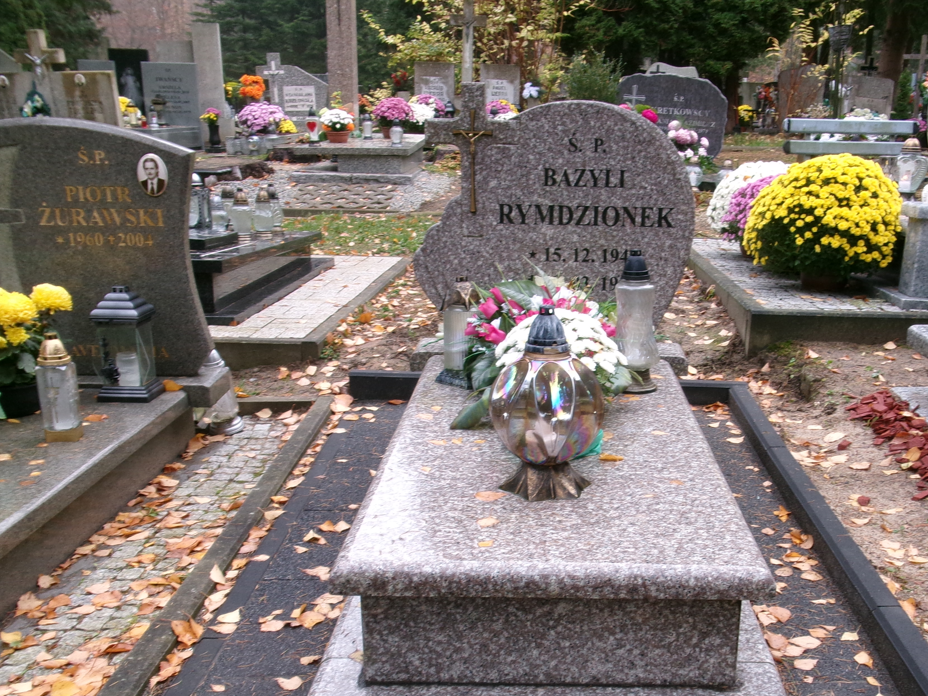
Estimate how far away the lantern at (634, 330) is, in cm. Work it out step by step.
Opposite edges: (630, 250), (641, 393)
Real span ≈ 39.2 cm
Span in the image = √((641 - 630)² + (393 - 250)²) = 143 px
Focal length ≈ 1040 px
Depth = focal length · real span / span in the image = 1040 · 39.2 / 143 = 285.1 cm
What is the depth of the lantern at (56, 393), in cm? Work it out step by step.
Opposite edges: (51, 331), (64, 441)
Real span ≈ 27.3 cm
Span in the image = √((64 - 51)² + (441 - 331)²) = 111 px
Depth = focal length · real span / span in the image = 1040 · 27.3 / 111 = 255.8 cm
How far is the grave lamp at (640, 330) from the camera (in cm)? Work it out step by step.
Opposite edges: (631, 249), (642, 393)
Real span ≈ 39.2 cm
Span in the image = √((642 - 631)² + (393 - 249)²) = 144 px
Depth = focal length · real span / span in the image = 1040 · 39.2 / 144 = 283.1 cm
